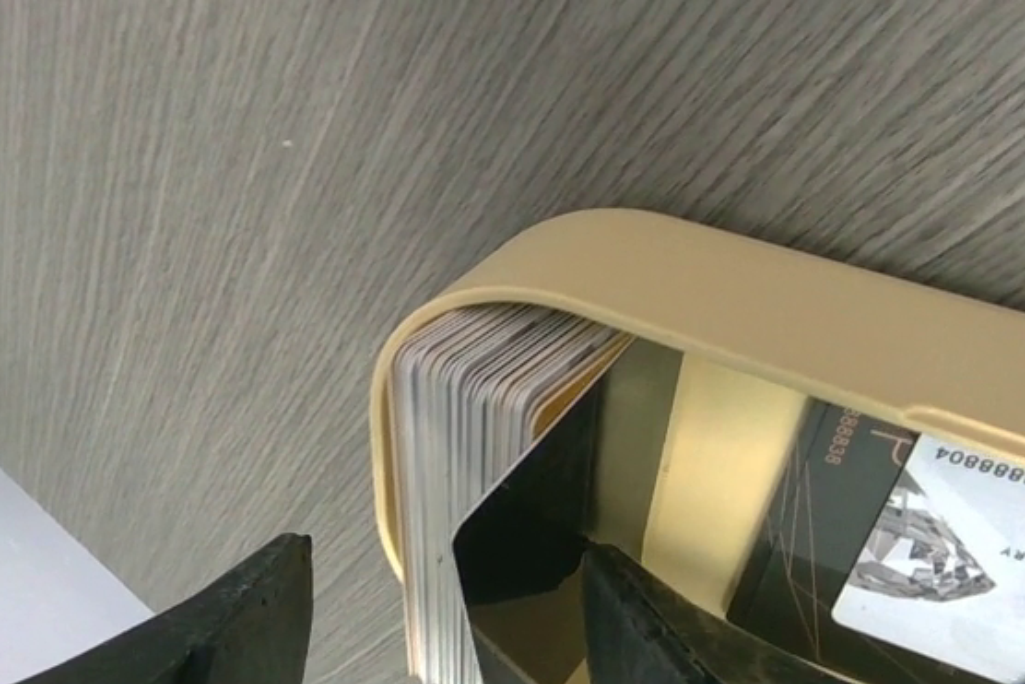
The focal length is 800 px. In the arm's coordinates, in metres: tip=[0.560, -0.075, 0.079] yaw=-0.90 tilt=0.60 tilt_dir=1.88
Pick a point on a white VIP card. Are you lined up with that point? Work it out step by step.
White VIP card: at (1018, 576)
Going straight down, the gripper lands at: (444, 543)
Error right in the image: about 0.092 m
Error up in the image: about 0.000 m
Image right, in the arm's axes = (cos(yaw), sin(yaw)) = (cos(-0.90), sin(-0.90)) = (0.622, -0.783)
Image up, in the arm's axes = (-sin(yaw), cos(yaw)) = (0.783, 0.622)
Move = error right * image right + error up * image up = 0.092 * (0.622, -0.783) + 0.000 * (0.783, 0.622) = (0.057, -0.072) m
Target = tip + move = (0.560, -0.075) + (0.057, -0.072) = (0.617, -0.147) m
Length of the move = sqrt(0.057^2 + (-0.072)^2) = 0.092 m
Lined up (within 0.02 m)? 0.092 >= 0.02, so no
